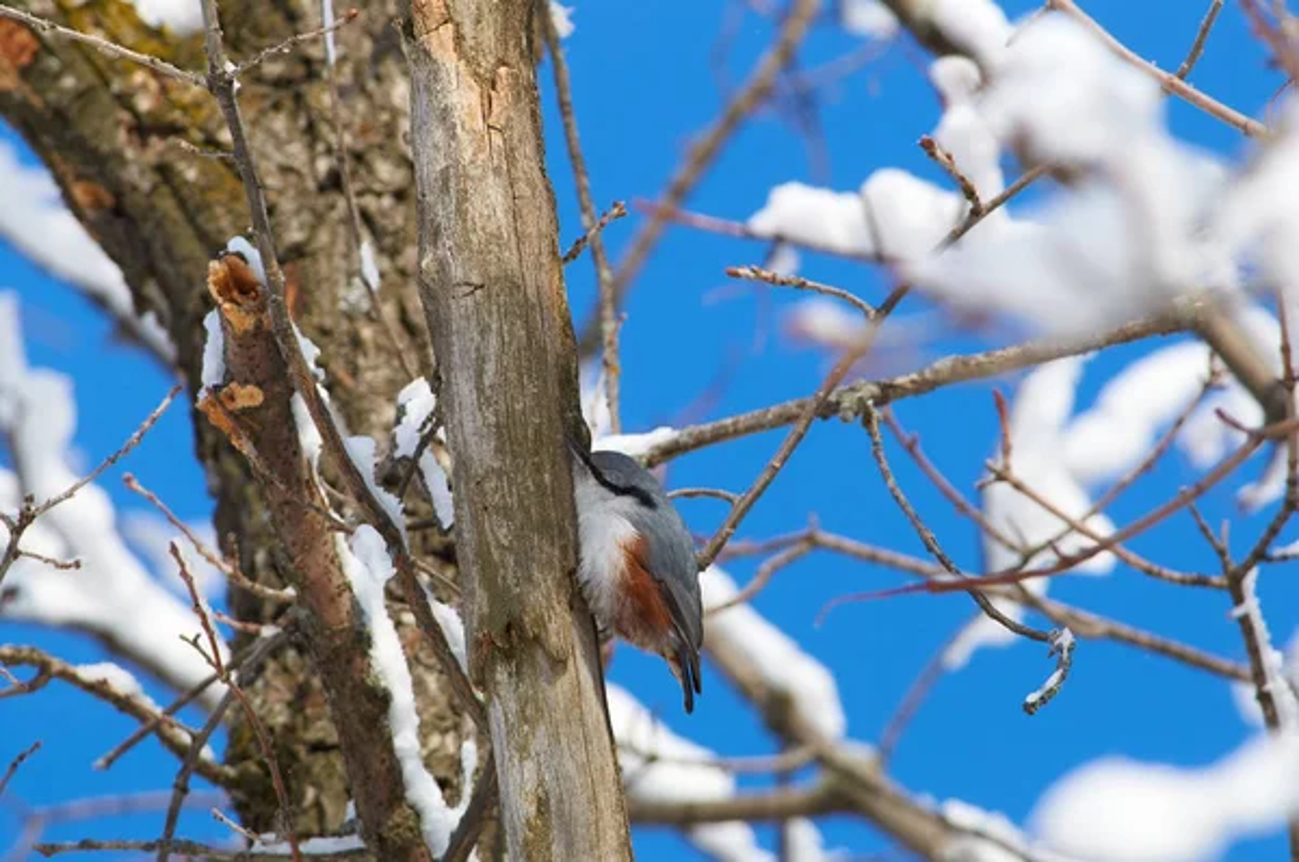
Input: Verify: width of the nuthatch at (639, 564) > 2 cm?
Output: Yes
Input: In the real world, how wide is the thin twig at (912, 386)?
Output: Approx. 1.1 cm
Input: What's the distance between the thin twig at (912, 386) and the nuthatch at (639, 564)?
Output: Approx. 22.1 cm
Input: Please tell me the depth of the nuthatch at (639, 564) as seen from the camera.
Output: Approx. 90.9 cm
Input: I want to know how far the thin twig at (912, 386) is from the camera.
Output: Approx. 106.6 cm
